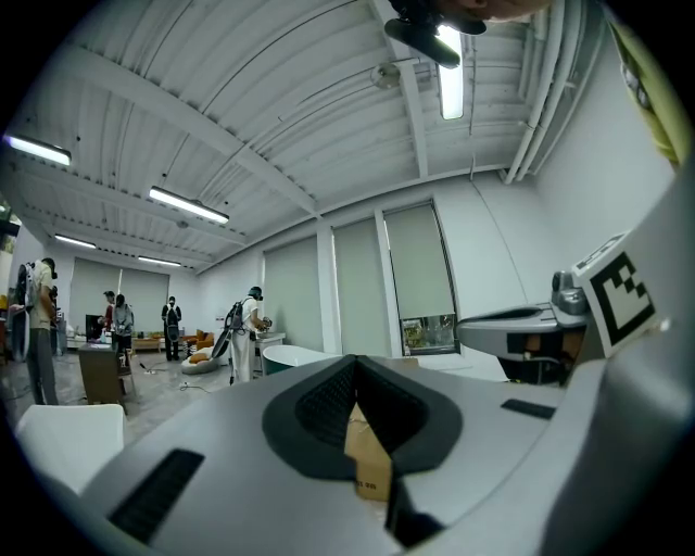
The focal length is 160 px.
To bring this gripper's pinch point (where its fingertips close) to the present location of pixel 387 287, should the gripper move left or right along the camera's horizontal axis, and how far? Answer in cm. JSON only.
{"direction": "right", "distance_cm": 48.9}

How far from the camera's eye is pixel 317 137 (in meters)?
1.401

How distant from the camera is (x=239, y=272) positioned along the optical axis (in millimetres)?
3437

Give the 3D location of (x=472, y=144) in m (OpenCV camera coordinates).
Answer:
(1.516, -1.630, 1.410)

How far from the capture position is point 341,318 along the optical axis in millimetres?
2411

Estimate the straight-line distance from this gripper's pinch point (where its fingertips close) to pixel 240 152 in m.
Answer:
1.947

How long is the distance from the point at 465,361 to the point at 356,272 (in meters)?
1.863

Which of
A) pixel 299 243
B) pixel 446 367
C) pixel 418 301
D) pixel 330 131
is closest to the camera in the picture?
pixel 330 131

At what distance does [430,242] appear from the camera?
2072mm

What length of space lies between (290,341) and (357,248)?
1.988 m

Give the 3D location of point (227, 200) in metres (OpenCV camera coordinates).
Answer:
(-1.881, -1.171, 2.040)

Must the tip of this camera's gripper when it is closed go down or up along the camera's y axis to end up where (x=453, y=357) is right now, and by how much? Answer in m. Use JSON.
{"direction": "down", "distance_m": 0.962}

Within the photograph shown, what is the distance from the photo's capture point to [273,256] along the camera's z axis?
3178 millimetres

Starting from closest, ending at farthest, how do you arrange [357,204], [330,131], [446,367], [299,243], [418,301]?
[330,131], [446,367], [418,301], [357,204], [299,243]

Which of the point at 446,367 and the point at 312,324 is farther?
the point at 312,324

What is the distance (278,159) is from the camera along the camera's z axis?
1589 millimetres

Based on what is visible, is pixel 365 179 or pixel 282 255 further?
pixel 282 255

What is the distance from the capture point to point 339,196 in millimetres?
2302

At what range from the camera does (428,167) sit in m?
1.803

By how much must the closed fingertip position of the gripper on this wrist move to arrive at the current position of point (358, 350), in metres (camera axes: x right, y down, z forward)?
(0.117, 1.011, 2.131)

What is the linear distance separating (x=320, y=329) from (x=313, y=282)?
0.768m

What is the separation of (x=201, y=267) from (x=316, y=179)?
478.0 centimetres

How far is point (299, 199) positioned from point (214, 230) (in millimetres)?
1910

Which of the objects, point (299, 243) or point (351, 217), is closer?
point (351, 217)

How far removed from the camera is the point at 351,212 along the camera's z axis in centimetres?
245.7

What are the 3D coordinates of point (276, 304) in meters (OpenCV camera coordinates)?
(-1.407, 0.538, 2.950)

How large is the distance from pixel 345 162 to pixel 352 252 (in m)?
1.264
